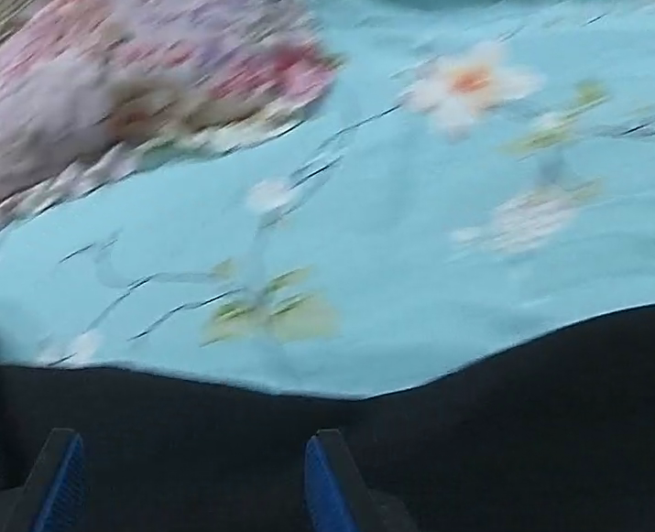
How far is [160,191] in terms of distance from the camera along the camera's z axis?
0.44m

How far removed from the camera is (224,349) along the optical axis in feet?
0.97

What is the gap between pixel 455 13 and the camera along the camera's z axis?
1.485 feet

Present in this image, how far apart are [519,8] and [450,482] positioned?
404 millimetres

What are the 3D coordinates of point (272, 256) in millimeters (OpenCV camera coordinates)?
(-33, -5, 338)

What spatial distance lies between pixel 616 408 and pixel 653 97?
221 mm

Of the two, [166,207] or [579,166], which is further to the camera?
[166,207]

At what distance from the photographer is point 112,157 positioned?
502 mm

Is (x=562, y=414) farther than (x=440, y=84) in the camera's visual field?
No

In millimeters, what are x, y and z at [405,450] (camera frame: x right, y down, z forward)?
(29, 64, 191)

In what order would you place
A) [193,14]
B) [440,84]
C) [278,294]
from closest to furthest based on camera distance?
[278,294] < [440,84] < [193,14]

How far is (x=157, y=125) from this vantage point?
49.0cm

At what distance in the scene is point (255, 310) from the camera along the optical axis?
30.8 centimetres

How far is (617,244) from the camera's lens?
24.0cm

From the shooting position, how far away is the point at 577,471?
0.16 m

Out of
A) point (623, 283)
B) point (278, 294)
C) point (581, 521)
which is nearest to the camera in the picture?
point (581, 521)

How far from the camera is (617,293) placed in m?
0.22

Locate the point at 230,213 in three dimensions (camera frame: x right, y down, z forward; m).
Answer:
(-0.067, -0.036, 0.387)

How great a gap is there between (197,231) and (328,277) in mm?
124

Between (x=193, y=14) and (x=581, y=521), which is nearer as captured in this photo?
(x=581, y=521)

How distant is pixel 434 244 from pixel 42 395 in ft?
0.76

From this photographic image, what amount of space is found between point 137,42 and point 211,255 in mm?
255

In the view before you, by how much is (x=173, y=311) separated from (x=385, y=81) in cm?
24.6
